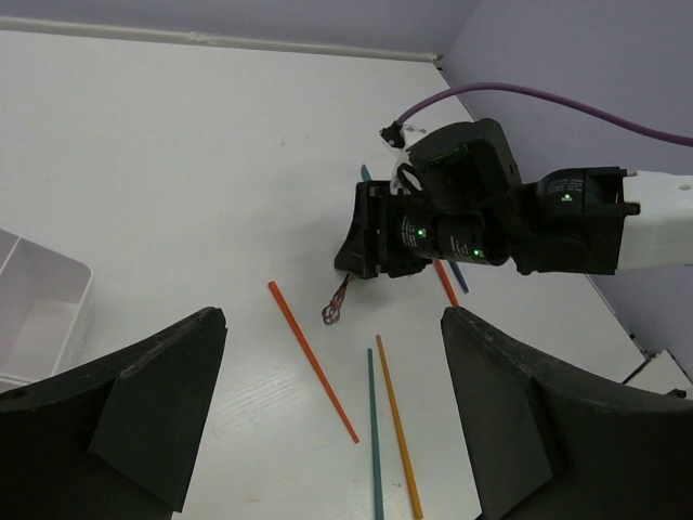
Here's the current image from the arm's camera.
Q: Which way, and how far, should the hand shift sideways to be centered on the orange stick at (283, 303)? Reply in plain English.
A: The side offset from the fingertips to the orange stick at (283, 303) works out to 6.4 centimeters to the left.
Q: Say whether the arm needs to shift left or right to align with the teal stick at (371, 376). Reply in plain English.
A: The teal stick at (371, 376) lies to the gripper's right.
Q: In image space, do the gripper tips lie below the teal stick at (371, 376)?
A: No.
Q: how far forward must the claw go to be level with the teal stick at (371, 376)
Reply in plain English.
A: The teal stick at (371, 376) lies ahead of the gripper tips, along the gripper axis, by 11.4 centimeters.
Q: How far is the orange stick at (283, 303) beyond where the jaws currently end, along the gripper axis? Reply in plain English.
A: Measured along the approach axis, the fingertips are short of the orange stick at (283, 303) by 17.2 centimeters.
